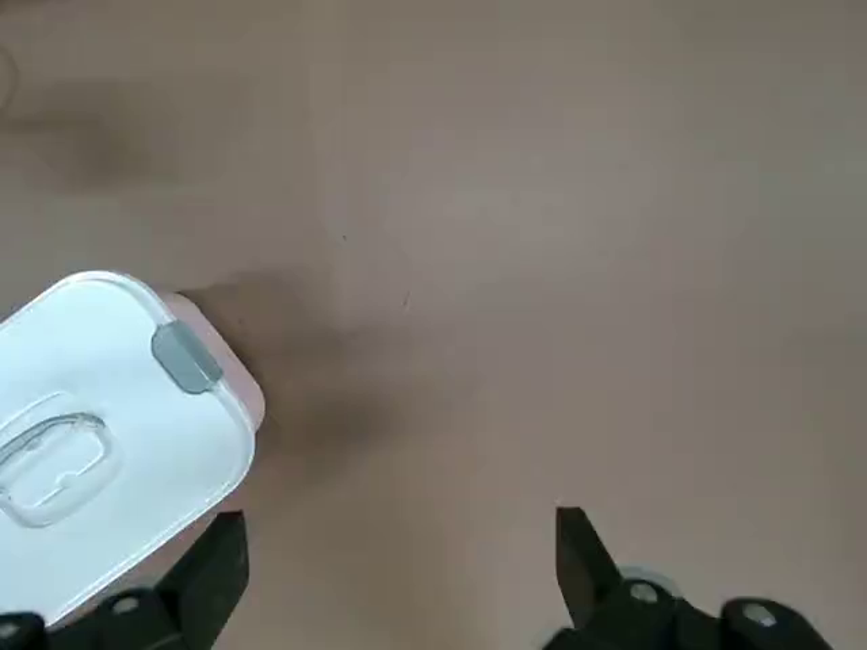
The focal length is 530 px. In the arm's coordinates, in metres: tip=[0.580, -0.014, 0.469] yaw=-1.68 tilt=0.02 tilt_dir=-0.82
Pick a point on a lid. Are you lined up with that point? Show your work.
Lid: at (128, 434)
Spot straight below the gripper: (423, 335)
Error right in the image ~ -0.266 m
Error up in the image ~ -0.070 m
Image right, in the arm's axes = (cos(yaw), sin(yaw)) = (cos(-1.68), sin(-1.68)) = (-0.109, -0.994)
Image up, in the arm's axes = (-sin(yaw), cos(yaw)) = (0.994, -0.109)
Move = error right * image right + error up * image up = -0.266 * (-0.109, -0.994) + (-0.070) * (0.994, -0.109) = (-0.041, 0.272) m
Target = tip + move = (0.580, -0.014) + (-0.041, 0.272) = (0.539, 0.258) m
Length of the move = sqrt((-0.041)**2 + 0.272**2) = 0.275 m
Lined up (within 0.02 m)? 0.275 >= 0.02, so no
